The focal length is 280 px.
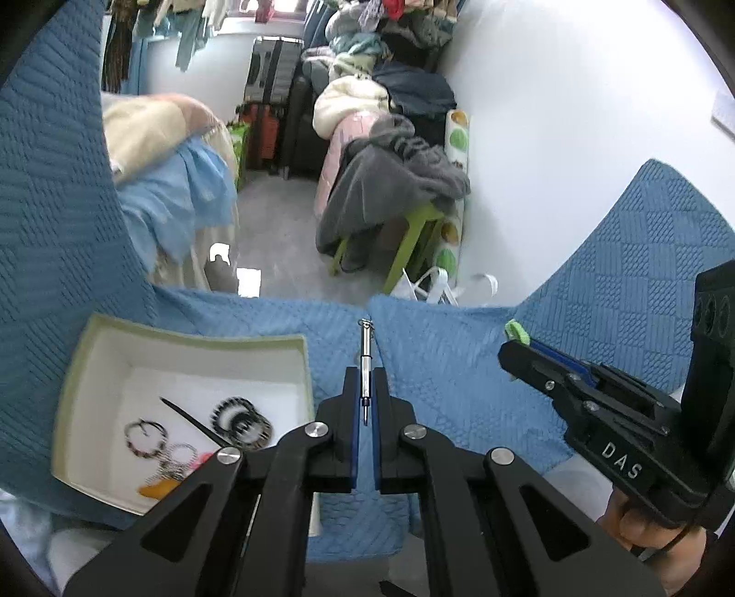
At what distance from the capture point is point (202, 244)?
2.396 ft

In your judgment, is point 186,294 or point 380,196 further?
point 380,196

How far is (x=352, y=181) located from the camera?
834mm

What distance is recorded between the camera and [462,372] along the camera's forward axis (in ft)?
1.428

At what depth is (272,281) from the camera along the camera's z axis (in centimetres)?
100.4

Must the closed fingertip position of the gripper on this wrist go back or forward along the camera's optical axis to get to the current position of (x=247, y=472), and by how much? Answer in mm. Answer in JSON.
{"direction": "back", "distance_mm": 70}

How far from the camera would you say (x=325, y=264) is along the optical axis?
3.709ft

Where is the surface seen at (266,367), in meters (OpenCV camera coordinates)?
(-0.106, 0.070, 0.289)

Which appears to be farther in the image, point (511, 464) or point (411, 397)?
point (411, 397)

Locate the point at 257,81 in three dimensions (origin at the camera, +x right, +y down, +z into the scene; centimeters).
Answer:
(-56.3, -116.3, 107.0)

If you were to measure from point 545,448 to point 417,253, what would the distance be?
87.4 cm

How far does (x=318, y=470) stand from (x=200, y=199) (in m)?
0.645

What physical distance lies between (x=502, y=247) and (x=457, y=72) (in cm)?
95.6

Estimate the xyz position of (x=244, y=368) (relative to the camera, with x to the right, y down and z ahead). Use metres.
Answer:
(-0.132, 0.073, 0.288)

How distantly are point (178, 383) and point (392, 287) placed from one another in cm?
77.0

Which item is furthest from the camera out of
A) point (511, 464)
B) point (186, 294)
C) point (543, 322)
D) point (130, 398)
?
point (543, 322)

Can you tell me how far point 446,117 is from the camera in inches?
37.31

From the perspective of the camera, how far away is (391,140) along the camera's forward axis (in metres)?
0.729

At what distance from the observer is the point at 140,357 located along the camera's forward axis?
0.258 m

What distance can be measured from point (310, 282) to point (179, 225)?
0.635 m

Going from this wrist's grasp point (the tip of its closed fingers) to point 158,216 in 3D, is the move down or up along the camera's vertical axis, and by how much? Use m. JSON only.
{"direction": "up", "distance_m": 0.174}

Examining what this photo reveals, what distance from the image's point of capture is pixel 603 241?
0.391 m

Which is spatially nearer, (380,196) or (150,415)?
(150,415)

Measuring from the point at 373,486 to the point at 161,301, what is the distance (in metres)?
0.388

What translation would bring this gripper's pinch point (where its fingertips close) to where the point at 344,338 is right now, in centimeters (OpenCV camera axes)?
(-2.8, 1.7, 27.9)

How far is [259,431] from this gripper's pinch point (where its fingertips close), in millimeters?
218

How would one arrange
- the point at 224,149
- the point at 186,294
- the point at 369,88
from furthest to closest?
the point at 369,88, the point at 224,149, the point at 186,294
